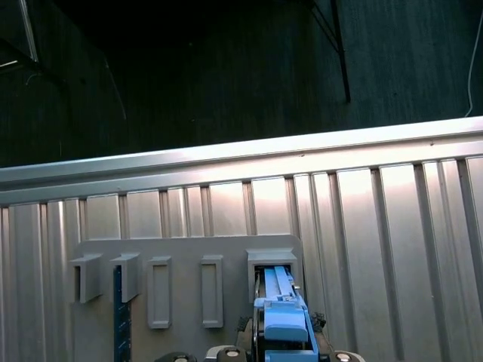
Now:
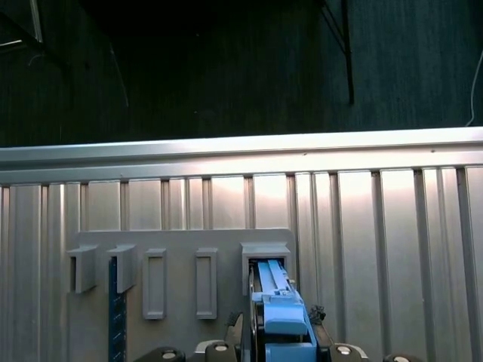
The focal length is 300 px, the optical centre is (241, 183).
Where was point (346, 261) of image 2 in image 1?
[351, 261]
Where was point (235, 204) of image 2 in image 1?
[234, 210]
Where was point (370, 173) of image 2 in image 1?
[369, 170]
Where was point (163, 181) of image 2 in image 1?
[161, 191]
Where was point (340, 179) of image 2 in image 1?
[340, 179]
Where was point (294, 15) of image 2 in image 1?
[285, 18]
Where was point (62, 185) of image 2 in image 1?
[60, 202]
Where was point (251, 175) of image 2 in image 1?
[250, 180]
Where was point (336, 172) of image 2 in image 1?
[334, 171]
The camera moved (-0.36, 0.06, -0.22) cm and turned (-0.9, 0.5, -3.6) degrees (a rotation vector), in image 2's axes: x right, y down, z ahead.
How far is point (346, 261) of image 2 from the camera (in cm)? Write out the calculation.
In image 1: (351, 261)
Lens distortion: small
With the camera's turn undone = (351, 261) rotated by (0.9, -0.5, 3.6) degrees = (343, 262)
Parallax in x = 343 - 346 = -3 px, too small to triangulate
Depth ≈ 27.8 cm
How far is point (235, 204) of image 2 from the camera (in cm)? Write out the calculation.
In image 1: (234, 210)
Lens distortion: small
With the camera's turn undone = (234, 210) rotated by (0.9, -0.5, 3.6) degrees = (230, 205)
Parallax in x = 230 - 235 = -5 px, too small to triangulate
Depth ≈ 27.6 cm
